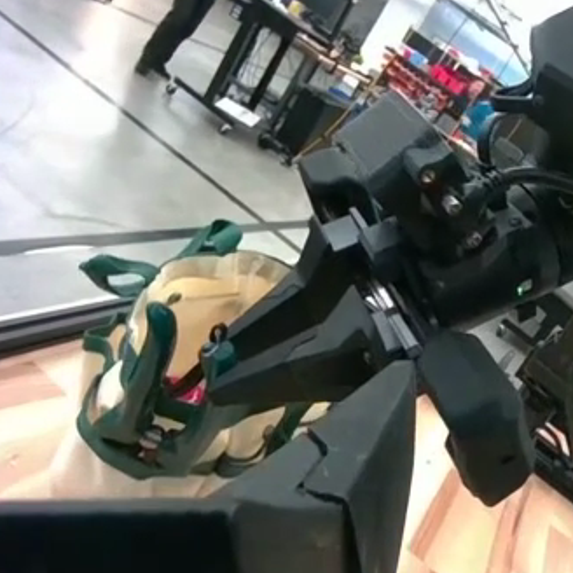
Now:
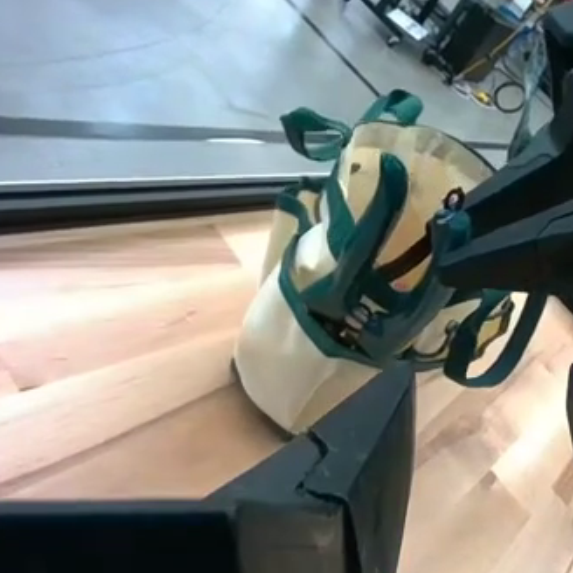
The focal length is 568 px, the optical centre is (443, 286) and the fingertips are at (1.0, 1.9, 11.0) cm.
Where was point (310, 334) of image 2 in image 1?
[111, 462]
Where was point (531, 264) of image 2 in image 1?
[290, 381]
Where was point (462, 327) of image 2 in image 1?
[275, 432]
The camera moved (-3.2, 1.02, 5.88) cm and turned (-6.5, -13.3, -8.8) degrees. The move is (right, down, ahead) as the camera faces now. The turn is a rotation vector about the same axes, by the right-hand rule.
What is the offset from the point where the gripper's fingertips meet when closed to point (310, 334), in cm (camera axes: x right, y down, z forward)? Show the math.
In image 1: (111, 462)
Lens distortion: too large to triangulate
Depth by eye ~ 26.1 cm
Right of the camera = (x - centre x) * depth / focal length = (310 - 443) * 26.1 / 568 = -6.1 cm
Down from the camera = (y - centre y) * depth / focal length = (334 - 286) * 26.1 / 568 = 2.2 cm
From the fingertips = (right, down, depth) - fingertips = (-6.1, 2.2, 26.1) - (1.0, 1.9, 11.0) = (-7.1, 0.3, 15.1) cm
Would closing now pinch that exact spot? no
